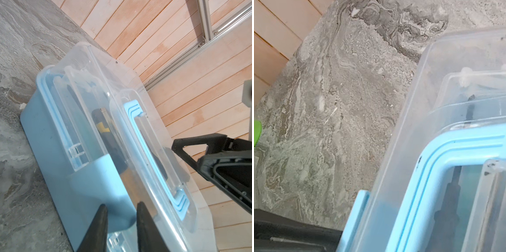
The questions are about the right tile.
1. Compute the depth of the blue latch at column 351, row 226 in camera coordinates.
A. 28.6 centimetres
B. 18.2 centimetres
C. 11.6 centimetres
B
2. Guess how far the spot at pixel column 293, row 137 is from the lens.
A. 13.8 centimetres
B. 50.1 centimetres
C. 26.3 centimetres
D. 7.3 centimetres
B
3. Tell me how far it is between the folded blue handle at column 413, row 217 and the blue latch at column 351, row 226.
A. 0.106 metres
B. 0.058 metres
B
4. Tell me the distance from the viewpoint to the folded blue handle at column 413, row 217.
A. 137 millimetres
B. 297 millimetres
A
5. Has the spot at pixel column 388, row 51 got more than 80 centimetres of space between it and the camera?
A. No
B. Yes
A
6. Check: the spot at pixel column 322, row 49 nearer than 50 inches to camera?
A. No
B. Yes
B
